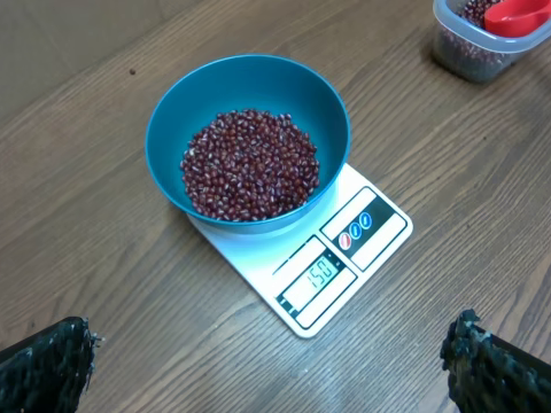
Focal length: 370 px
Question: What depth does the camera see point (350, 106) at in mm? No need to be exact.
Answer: That's 436 millimeters.

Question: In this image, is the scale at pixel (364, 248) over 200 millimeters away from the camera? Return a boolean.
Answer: true

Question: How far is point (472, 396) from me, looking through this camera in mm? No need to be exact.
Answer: It's 86 millimeters away.

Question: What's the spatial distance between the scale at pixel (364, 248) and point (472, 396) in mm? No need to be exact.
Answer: approx 260 millimeters

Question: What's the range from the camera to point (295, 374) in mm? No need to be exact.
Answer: Roughly 314 millimeters from the viewpoint.

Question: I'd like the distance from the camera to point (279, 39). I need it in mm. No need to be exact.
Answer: 490 millimeters from the camera.

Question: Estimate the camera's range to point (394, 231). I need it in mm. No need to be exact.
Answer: 349 millimeters from the camera.

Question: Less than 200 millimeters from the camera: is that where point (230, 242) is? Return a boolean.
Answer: false

